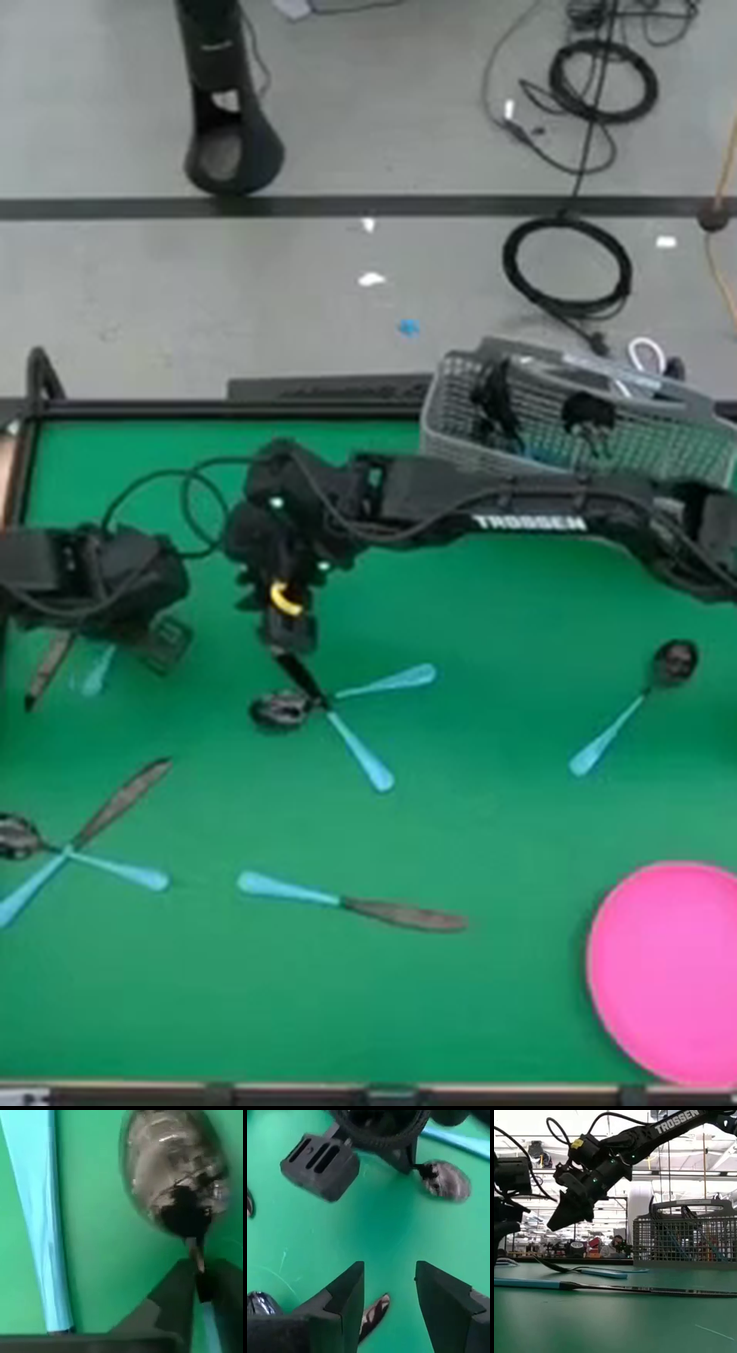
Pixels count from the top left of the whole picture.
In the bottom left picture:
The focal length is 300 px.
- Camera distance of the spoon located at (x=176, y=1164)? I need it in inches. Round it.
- I'd estimate 3 inches.
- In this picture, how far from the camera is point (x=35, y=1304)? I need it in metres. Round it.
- 0.11 metres from the camera.
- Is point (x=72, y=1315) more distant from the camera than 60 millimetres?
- Yes.
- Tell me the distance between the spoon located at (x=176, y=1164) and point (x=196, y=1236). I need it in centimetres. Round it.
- Close to 2 centimetres.
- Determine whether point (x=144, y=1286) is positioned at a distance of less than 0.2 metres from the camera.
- Yes.
